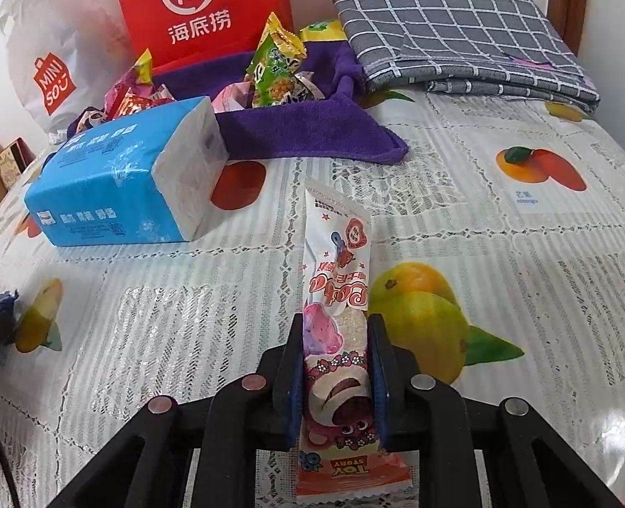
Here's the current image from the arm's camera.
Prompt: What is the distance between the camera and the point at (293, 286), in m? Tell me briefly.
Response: In camera coordinates, the point at (293, 286) has a depth of 0.146 meters.

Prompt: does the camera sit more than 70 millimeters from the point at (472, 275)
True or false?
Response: True

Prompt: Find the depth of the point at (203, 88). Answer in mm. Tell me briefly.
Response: The point at (203, 88) lies at roughly 348 millimeters from the camera.

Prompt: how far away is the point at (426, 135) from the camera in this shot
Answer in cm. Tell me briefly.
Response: The point at (426, 135) has a depth from the camera of 21.4 centimeters.

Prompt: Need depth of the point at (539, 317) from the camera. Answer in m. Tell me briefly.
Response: The point at (539, 317) sits 0.112 meters from the camera.

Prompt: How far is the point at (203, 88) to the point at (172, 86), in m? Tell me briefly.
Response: The point at (203, 88) and the point at (172, 86) are 0.058 meters apart.

